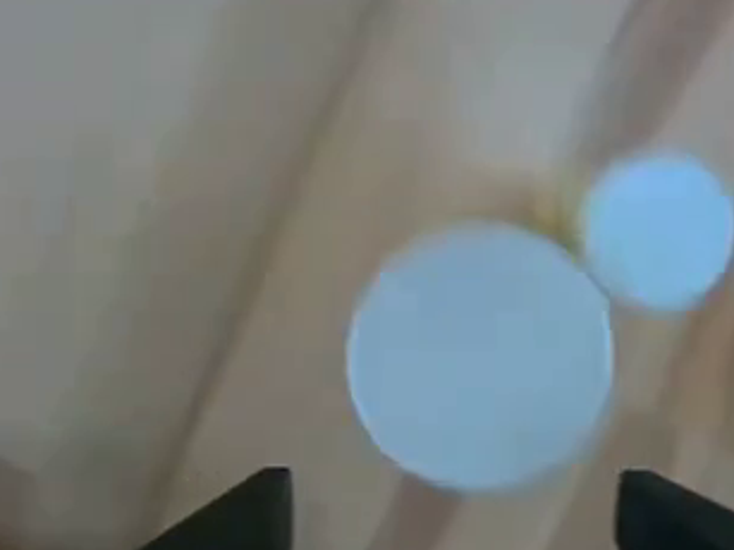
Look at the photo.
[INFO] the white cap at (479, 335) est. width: 0.043 m
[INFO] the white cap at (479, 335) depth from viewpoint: 0.125 m
